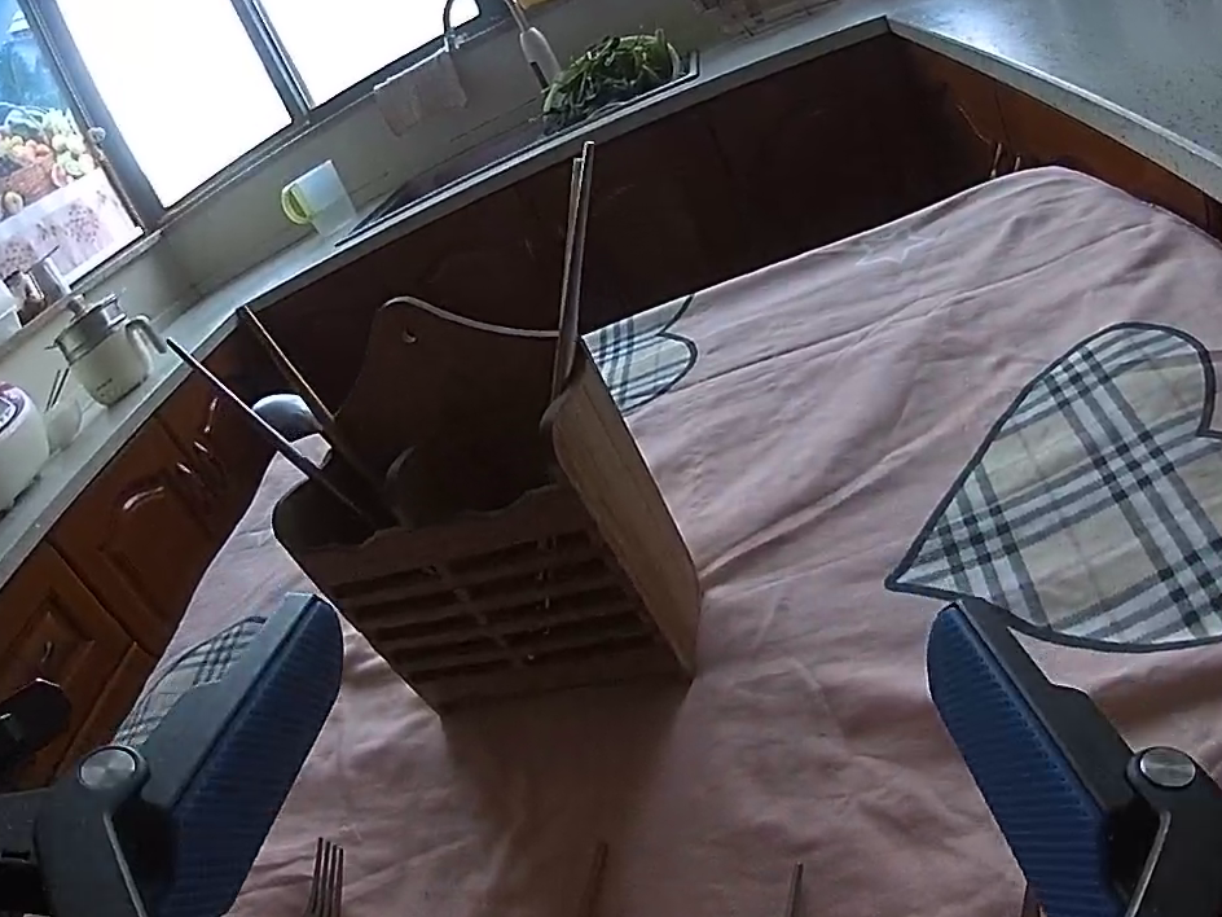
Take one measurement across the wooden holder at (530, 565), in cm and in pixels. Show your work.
True span ~ 18.0 cm
Edges: (373, 328), (558, 687)
Span in the image = sqrt((558 - 373)**2 + (687 - 328)**2) = 404 px
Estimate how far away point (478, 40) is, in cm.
175.8
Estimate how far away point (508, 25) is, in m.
1.732
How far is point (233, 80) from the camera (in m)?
2.042
